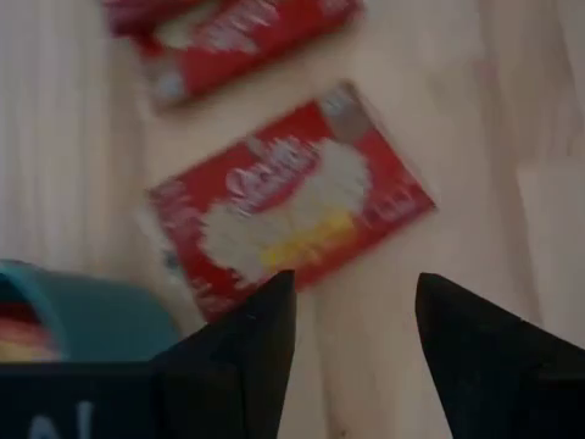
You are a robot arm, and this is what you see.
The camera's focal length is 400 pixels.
> the camera and the spot at x=38, y=332 more than 520 millimetres apart? Answer yes or no.
no
> From the camera's point of view, which is nearer: the spot at x=497, y=256 or the spot at x=178, y=322?
spot at x=497, y=256
> What's the z-distance of the spot at x=416, y=20 from the camera (mm)?
268
